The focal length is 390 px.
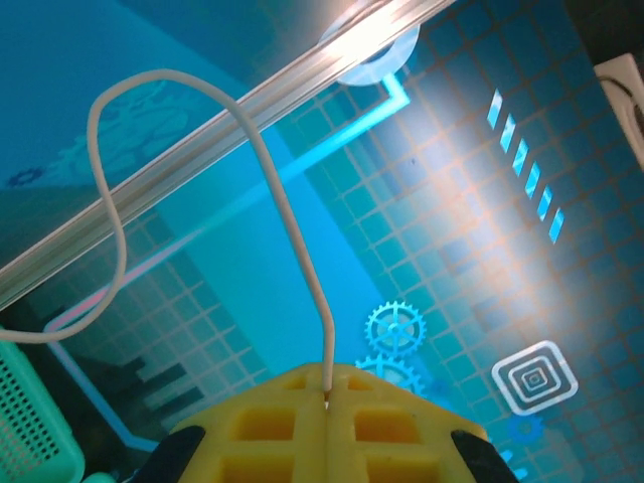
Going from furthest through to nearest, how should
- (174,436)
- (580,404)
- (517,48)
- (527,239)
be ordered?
(580,404) → (527,239) → (517,48) → (174,436)

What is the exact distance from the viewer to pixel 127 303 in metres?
0.544

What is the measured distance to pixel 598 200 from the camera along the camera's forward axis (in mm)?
461

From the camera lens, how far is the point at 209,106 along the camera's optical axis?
1.325 ft

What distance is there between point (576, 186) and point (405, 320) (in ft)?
0.860

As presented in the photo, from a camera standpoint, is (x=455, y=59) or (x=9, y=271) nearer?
(x=455, y=59)

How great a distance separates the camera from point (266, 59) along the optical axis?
14.78 inches

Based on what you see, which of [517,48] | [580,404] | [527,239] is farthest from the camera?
[580,404]

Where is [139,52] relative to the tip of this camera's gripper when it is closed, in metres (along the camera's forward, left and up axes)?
(0.149, 0.115, 0.151)

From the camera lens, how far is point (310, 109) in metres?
0.468

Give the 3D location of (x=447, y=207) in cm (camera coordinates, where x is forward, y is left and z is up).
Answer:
(48.0, -15.4, 4.1)

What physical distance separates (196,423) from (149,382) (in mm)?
581

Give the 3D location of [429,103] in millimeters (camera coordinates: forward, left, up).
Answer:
(454, -125, 160)

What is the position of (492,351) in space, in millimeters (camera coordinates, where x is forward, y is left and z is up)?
(516, -226, -147)

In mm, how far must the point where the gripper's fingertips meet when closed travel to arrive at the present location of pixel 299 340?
457

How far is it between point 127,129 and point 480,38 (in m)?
0.382

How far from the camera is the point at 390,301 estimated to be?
514 mm

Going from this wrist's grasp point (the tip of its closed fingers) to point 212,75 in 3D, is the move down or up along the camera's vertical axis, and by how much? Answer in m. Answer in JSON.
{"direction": "up", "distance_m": 0.177}

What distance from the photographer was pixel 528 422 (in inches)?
20.99

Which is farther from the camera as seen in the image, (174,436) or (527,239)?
(527,239)

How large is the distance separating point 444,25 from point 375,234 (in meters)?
0.251

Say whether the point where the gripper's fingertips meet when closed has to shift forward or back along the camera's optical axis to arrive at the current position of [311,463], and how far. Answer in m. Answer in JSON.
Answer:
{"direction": "back", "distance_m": 0.037}

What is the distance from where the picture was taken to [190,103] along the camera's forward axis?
366mm

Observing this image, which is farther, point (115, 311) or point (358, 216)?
point (115, 311)

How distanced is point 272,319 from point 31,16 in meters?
0.421

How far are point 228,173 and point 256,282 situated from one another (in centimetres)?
14.6

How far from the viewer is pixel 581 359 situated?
507 millimetres
